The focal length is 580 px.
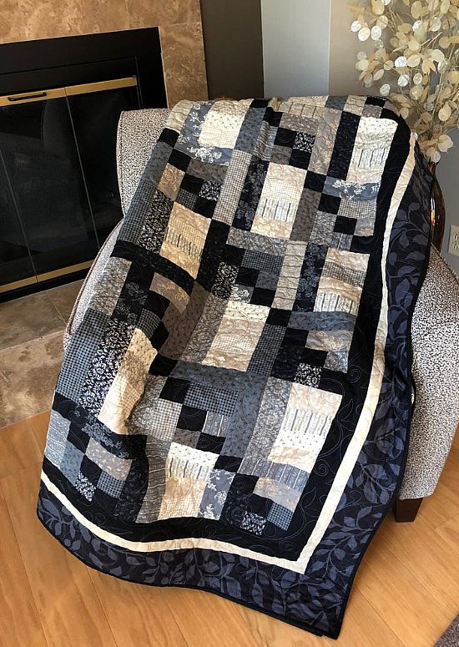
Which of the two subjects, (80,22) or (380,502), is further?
(80,22)

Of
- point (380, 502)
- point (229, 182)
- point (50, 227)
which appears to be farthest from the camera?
point (50, 227)

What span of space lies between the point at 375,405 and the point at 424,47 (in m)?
1.07

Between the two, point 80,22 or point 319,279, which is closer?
point 319,279

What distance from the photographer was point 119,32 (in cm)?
189

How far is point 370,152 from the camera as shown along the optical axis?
1360mm

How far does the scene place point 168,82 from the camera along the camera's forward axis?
6.70 ft

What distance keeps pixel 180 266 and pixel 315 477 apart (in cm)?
55

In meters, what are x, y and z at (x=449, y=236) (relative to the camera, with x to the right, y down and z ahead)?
(0.79, -0.31, 2.08)

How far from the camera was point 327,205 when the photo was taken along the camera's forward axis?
1378 millimetres

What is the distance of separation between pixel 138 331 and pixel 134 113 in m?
0.70

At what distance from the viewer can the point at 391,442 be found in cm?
113

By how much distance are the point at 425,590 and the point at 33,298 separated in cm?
163

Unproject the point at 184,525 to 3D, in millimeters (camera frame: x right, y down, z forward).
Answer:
(-96, 426, 1217)

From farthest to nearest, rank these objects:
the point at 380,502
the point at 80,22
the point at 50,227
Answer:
the point at 50,227 > the point at 80,22 > the point at 380,502

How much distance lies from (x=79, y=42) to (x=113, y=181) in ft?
1.65

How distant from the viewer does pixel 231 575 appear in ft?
4.02

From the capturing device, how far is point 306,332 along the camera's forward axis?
1244mm

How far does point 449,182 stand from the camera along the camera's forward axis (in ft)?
6.57

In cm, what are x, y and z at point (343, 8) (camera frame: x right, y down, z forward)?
(33, -91, 166)

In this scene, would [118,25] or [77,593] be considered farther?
[118,25]

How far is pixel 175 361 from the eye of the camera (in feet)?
4.03

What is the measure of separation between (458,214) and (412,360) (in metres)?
1.08
